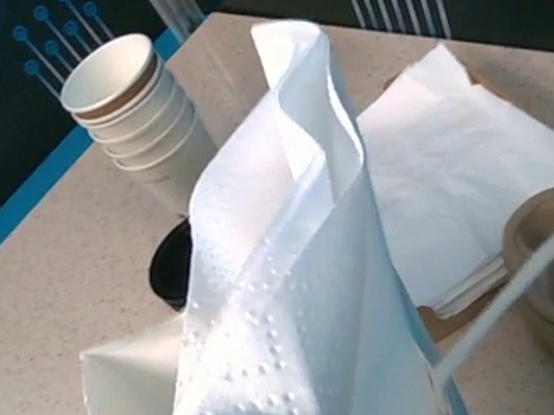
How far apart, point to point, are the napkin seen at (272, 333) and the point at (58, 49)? 0.87 metres
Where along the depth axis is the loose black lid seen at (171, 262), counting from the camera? 0.58 metres
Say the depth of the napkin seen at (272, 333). 0.07 metres
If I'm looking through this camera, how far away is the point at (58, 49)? 0.86 metres
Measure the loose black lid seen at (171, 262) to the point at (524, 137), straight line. 0.31 metres
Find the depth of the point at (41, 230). 0.77 metres
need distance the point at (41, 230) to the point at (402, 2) 0.47 metres
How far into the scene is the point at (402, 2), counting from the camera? 0.68 metres
